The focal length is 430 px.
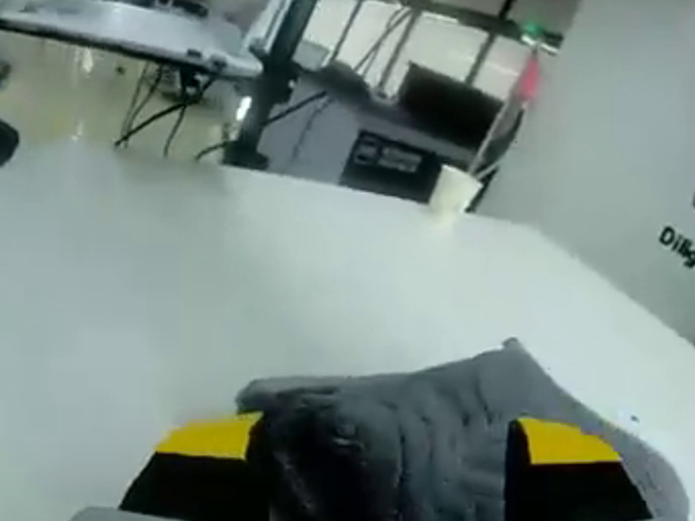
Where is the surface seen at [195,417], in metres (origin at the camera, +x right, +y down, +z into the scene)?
(-0.073, 0.075, 0.188)

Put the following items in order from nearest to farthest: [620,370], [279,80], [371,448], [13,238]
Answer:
[371,448] < [13,238] < [620,370] < [279,80]

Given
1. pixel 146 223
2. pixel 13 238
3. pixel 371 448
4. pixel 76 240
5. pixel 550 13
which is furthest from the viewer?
pixel 550 13

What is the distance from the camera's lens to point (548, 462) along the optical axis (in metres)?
0.083

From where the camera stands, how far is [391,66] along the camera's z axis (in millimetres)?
4036

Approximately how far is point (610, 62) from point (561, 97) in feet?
1.334

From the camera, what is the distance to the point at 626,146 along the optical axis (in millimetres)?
2107

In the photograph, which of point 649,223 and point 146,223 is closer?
point 146,223

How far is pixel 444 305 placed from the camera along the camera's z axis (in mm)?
414

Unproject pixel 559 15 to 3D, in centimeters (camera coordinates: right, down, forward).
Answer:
(168.1, -194.7, 277.0)

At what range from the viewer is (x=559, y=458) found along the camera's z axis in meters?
0.083

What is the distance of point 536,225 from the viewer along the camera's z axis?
8.350 feet

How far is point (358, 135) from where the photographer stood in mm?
2121

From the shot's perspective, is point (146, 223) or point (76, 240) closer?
point (76, 240)

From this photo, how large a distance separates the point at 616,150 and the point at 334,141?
5.436ft

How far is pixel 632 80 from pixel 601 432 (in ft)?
8.754

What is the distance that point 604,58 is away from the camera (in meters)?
2.121

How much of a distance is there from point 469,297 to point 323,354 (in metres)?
0.237

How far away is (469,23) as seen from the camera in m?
3.404

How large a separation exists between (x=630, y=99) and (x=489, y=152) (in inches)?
38.20

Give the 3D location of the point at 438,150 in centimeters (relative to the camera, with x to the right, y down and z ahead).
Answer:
(54.1, -65.5, 249.3)

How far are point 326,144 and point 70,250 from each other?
2.003 metres

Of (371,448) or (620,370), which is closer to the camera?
(371,448)
